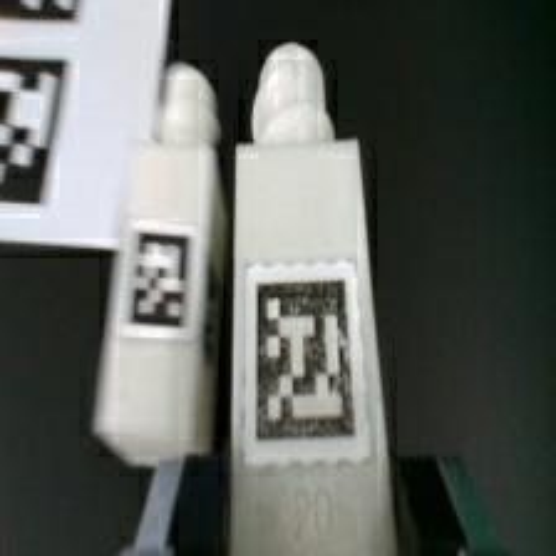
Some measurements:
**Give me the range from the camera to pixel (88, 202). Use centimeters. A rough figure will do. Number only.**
20

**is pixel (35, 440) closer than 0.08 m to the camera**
No.

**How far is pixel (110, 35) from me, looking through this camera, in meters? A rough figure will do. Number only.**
0.23

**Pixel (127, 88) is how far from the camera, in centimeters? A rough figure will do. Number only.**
22

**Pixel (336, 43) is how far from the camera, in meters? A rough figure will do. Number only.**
0.23

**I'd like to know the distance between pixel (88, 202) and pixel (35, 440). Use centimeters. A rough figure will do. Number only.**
7

